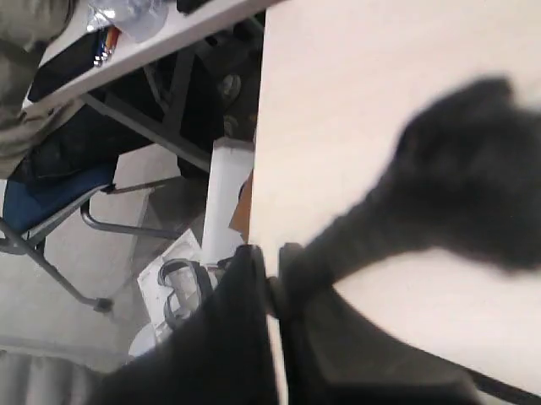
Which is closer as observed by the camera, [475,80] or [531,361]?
[531,361]

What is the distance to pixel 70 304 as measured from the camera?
1.940 meters

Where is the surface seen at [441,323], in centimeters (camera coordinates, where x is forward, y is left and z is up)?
(24.2, -10.0, -8.1)

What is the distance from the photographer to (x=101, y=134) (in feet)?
4.437

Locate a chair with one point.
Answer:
[50, 202]

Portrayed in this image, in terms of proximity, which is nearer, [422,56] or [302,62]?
[422,56]

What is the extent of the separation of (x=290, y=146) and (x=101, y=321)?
67.47 inches

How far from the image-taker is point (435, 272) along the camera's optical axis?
0.257m

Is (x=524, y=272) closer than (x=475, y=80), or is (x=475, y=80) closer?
(x=524, y=272)

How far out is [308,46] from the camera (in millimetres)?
426

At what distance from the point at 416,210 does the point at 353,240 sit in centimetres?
4.8

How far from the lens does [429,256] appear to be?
10.38 inches

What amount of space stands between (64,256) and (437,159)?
87.30 inches

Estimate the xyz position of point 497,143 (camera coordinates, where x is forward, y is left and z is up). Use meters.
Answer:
(0.275, -0.149, 0.026)

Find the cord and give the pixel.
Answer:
(499, 387)

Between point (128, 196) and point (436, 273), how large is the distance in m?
2.107

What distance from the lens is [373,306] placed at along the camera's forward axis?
0.268 meters

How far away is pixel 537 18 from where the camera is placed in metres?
0.300

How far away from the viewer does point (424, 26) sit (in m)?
0.355
